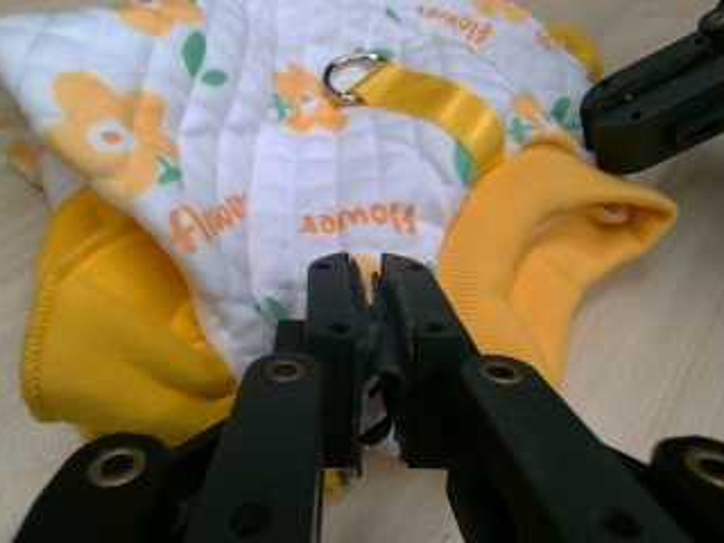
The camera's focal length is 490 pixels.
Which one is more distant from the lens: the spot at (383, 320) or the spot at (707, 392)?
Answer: The spot at (707, 392)
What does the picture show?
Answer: A black robotic gripper is positioned over a small white and yellow garment with a flower print.
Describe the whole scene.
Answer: A small quilted garment, white with orange flowers and the word "flower", lies on a pale wood-look surface. It has yellow ribbed trim and a yellow strap holding a metal ring. Black gripper fingers reach in from the bottom, and another black mechanical part comes in from the right.
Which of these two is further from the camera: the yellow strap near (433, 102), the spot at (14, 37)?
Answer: The yellow strap near (433, 102)
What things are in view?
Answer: A quilted floral garment with yellow ribbed trim, a yellow strap with a metal ring, black gripper parts and a light wood-look surface.
